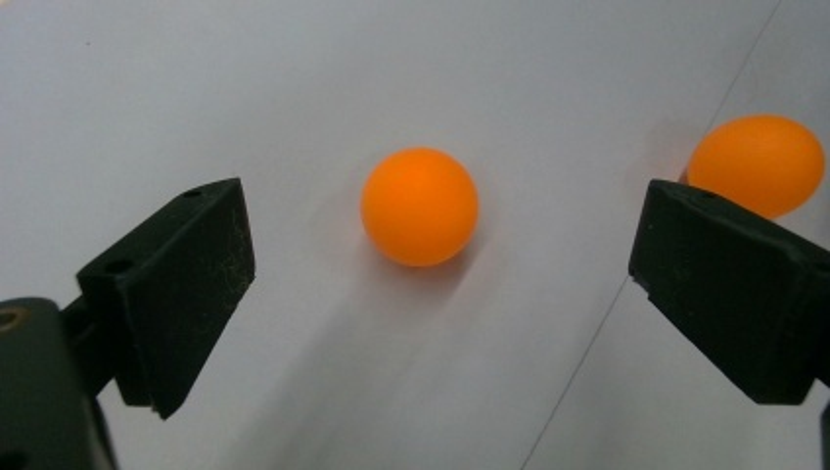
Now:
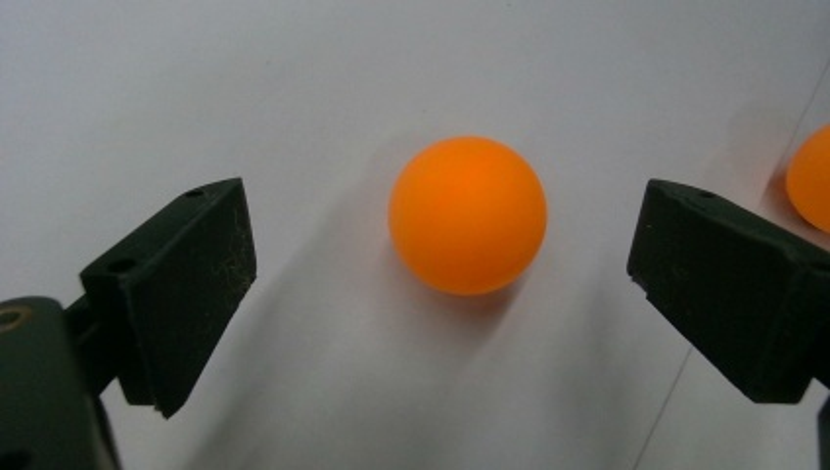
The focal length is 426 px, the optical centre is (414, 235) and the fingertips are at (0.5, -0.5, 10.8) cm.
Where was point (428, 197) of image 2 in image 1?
[388, 192]
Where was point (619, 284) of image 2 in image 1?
[553, 261]
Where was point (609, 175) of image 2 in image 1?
[546, 177]
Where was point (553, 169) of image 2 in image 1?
[499, 174]
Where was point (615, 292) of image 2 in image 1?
[549, 267]
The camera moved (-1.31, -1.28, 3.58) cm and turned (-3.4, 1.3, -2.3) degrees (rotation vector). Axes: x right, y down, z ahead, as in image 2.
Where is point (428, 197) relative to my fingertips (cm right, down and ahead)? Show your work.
Same point in image 1: (388, 192)
Lens distortion: small
Without the rotation = (388, 192) rotated by (3.4, -1.3, 2.3) degrees = (380, 165)
Shift in x = 380 - 428 = -48 px
Pixels from centre = 380 - 414 = -34 px
Depth = (focal length * move right - pixels from centre * move ahead) / shift = (426 * (-1.31) - (-34) * 3.58) / (-48) = (-558.06 - (-121.72)) / (-48) = -436.34 / (-48) = 9.1 cm
Right of the camera = (x - centre x) * depth / focal length = (428 - 414) * 9.1 / 426 = 0.3 cm
Down from the camera = (y - centre y) * depth / focal length = (197 - 235) * 9.1 / 426 = -0.8 cm
Offset = (right, down, depth) - fingertips = (0.3, -0.8, 9.1) - (0.5, -0.5, 10.8) = (-0.2, -0.3, -1.7) cm
Is that point where the fingertips would close? yes
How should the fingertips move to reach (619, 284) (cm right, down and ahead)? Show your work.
Same point in image 1: (553, 261)
Lens distortion: small
Without the rotation = (553, 261) rotated by (3.4, -1.3, 2.3) degrees = (541, 241)
Shift in x = 541 - 619 = -78 px
Pixels from centre = 541 - 414 = 127 px
Depth = (focal length * move right - pixels from centre * move ahead) / shift = (426 * (-1.31) - 127 * 3.58) / (-78) = (-558.06 - 454.66) / (-78) = -1012.72 / (-78) = 13.0 cm
Right of the camera = (x - centre x) * depth / focal length = (619 - 414) * 13.0 / 426 = 6.3 cm
Down from the camera = (y - centre y) * depth / focal length = (284 - 235) * 13.0 / 426 = 1.5 cm
Offset = (right, down, depth) - fingertips = (6.3, 1.5, 13.0) - (0.5, -0.5, 10.8) = (5.8, 2.0, 2.2) cm
Is that point where the fingertips would close? no
